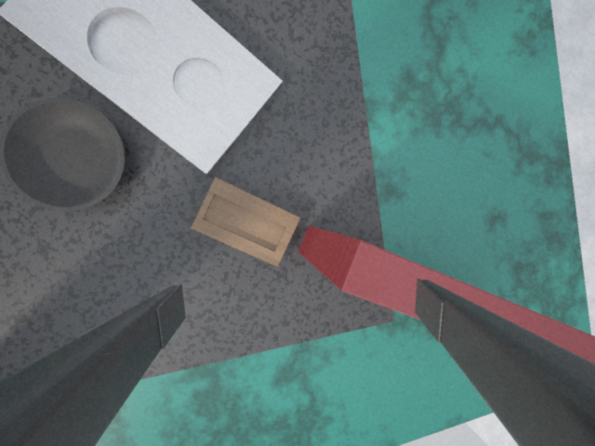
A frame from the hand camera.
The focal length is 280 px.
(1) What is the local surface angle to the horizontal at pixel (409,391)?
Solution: 0 deg
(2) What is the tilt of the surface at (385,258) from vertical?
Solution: 90 deg
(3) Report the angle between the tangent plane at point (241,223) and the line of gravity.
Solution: 90 deg
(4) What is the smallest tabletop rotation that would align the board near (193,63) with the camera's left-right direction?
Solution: 38 deg
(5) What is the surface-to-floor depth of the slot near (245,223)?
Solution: 0.4 centimetres
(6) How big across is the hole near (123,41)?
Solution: 4.9 centimetres
